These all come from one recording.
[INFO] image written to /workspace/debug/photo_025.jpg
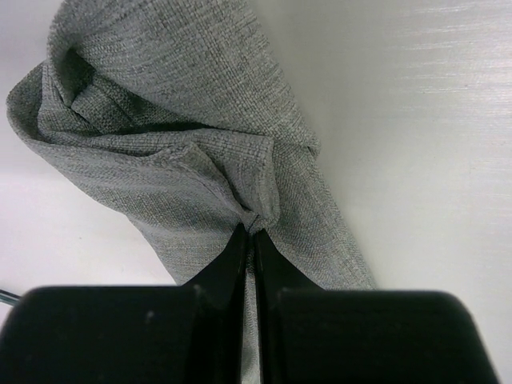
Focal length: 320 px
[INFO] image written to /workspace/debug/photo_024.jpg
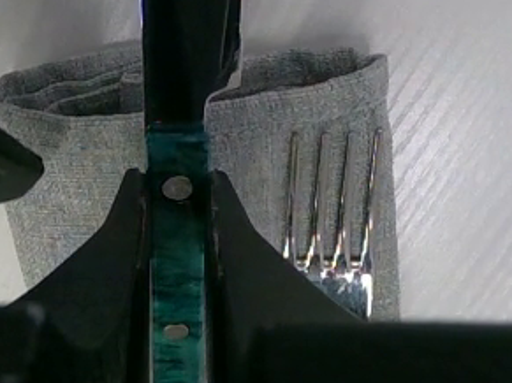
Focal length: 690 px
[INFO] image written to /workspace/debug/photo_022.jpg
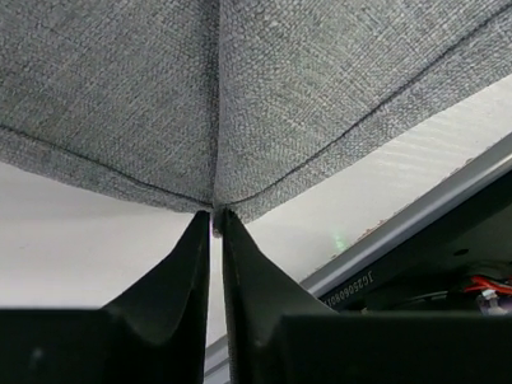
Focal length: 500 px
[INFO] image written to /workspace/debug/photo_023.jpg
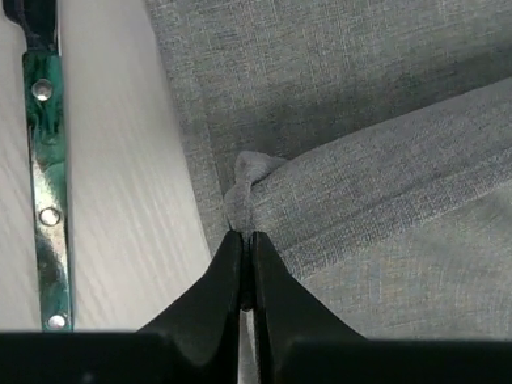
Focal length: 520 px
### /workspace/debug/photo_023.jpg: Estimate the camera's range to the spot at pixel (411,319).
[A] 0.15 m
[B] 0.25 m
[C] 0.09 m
B

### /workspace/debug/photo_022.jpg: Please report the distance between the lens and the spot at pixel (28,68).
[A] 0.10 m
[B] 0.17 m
A

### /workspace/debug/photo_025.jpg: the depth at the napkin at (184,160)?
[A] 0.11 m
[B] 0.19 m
A

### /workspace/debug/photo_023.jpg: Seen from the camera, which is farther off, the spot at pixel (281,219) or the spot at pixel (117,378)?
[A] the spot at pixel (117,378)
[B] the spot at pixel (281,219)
B

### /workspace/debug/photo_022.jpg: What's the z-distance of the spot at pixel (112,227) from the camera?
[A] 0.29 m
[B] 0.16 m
B

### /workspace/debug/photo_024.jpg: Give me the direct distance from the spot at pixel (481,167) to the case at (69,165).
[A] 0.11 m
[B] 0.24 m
A

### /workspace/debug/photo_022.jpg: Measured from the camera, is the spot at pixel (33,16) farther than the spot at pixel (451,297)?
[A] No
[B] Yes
A

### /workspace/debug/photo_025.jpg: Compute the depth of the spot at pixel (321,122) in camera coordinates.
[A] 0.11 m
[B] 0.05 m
A

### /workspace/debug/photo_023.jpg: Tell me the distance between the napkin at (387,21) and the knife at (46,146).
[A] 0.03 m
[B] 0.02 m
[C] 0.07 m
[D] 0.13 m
D

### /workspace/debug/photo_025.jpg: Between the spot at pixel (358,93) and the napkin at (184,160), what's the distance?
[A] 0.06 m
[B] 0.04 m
A

